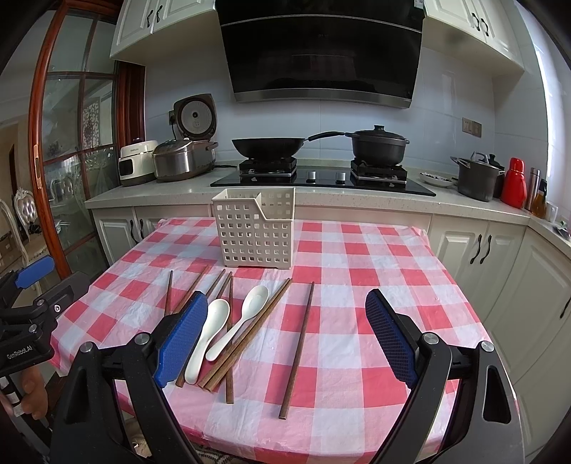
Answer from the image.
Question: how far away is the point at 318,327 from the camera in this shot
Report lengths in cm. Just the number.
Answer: 30.0

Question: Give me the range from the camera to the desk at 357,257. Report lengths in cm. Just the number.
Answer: 47.5

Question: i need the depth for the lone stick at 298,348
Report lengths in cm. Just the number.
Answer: 26.5

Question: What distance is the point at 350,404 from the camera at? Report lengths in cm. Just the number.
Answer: 18.6

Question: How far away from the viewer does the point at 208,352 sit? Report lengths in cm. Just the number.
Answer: 24.2

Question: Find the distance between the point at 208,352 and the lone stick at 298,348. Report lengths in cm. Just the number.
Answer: 11.9

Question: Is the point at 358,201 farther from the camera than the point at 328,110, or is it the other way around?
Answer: point at 328,110

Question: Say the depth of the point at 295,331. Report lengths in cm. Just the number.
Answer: 29.5

